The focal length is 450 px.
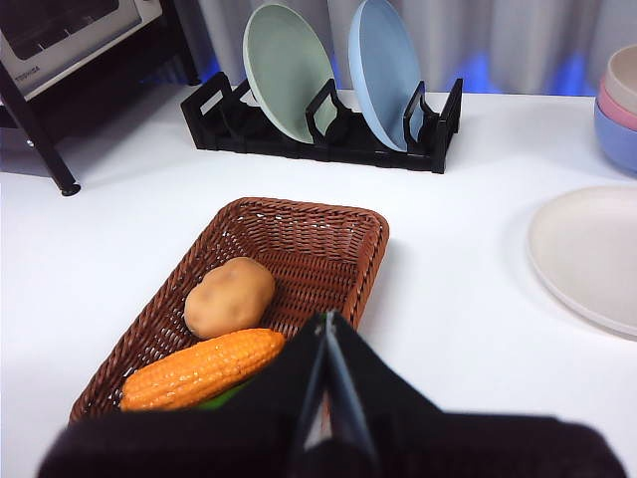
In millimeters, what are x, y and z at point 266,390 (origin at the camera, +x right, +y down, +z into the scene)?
(-11, 29, 85)

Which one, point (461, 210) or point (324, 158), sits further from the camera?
point (324, 158)

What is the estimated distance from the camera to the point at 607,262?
1.465 feet

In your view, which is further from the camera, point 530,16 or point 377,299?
point 530,16

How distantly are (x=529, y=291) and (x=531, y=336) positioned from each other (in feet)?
0.17

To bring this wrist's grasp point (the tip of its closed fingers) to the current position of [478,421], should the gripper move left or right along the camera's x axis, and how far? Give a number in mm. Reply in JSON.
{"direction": "right", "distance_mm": 20}

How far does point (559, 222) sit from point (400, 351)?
0.23 meters

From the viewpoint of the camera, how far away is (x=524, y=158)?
59.6cm

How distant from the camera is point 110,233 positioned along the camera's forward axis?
589 mm

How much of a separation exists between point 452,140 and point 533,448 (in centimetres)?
63.7

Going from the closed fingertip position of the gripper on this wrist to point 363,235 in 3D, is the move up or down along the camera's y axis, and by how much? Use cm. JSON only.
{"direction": "up", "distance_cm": 2.8}

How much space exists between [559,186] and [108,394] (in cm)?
52.6

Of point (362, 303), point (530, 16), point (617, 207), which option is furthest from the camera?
point (530, 16)

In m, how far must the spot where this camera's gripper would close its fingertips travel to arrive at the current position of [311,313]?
0.31

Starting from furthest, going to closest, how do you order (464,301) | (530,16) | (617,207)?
(530,16) > (617,207) > (464,301)

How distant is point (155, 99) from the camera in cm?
87.3

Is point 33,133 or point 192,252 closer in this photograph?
point 192,252

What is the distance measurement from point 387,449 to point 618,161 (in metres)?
0.59

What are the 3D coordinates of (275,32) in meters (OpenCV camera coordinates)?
(-0.070, -0.282, 0.619)

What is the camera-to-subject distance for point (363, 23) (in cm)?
53.6

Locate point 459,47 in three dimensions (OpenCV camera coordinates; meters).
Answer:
(0.213, -0.305, 0.722)

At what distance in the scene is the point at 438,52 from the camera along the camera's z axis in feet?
2.35

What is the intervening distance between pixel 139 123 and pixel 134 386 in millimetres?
586

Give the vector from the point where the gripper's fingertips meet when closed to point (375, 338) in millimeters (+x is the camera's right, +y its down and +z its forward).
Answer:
(47, 69, 291)

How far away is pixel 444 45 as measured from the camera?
2.337ft

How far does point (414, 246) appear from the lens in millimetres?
506

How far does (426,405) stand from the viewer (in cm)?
8.1
